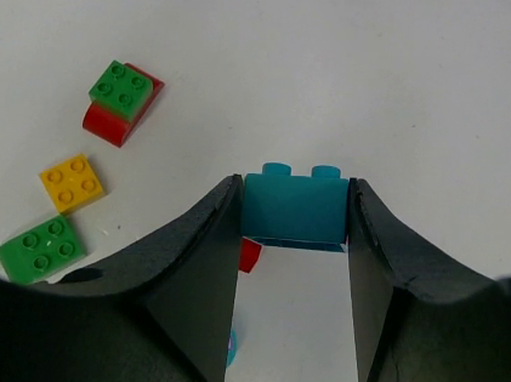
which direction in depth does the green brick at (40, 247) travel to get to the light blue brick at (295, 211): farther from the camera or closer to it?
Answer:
Closer
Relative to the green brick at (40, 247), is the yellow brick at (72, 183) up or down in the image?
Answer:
Up
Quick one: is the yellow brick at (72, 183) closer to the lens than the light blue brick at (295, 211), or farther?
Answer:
Farther
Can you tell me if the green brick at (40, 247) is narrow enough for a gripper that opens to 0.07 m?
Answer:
Yes
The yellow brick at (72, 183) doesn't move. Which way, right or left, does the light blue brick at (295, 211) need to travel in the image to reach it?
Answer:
Left
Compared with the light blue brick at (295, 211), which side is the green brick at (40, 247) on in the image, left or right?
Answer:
Left
